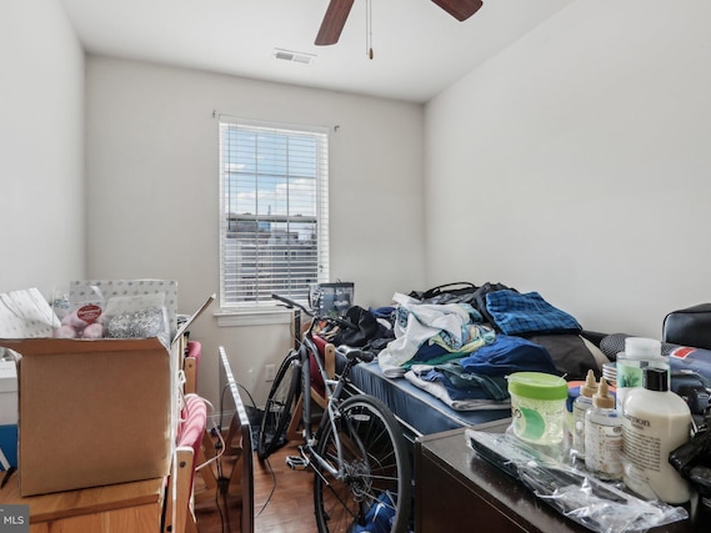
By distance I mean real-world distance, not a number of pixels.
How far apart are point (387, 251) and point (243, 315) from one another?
139 centimetres

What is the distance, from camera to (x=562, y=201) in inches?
91.5

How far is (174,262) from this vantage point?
2789 mm

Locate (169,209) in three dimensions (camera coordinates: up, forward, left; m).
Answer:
(0.43, 2.78, 1.38)

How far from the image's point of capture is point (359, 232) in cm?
337

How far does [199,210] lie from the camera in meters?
2.87

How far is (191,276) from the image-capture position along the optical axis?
111 inches

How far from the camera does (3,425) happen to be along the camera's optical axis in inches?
34.3

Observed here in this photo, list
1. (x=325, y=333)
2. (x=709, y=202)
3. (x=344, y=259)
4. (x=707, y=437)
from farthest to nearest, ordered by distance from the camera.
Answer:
1. (x=344, y=259)
2. (x=325, y=333)
3. (x=709, y=202)
4. (x=707, y=437)

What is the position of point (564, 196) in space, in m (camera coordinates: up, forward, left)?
(0.42, 2.32, -1.24)

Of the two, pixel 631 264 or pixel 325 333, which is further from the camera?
pixel 325 333

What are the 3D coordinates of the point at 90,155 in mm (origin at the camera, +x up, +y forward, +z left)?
(772, 2586, 1842)

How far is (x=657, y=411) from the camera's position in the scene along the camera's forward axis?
0.60m

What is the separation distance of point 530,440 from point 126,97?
315cm

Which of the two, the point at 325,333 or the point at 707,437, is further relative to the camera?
the point at 325,333

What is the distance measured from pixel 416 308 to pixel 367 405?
2.00 ft

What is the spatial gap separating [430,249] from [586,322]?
1564 mm

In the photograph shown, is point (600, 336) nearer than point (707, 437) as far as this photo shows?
No

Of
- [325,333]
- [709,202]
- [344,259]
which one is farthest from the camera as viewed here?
[344,259]

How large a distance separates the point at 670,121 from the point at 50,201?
120 inches

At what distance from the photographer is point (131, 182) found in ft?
8.82

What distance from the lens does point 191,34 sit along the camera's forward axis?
2411 millimetres

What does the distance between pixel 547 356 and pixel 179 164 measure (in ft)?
8.81
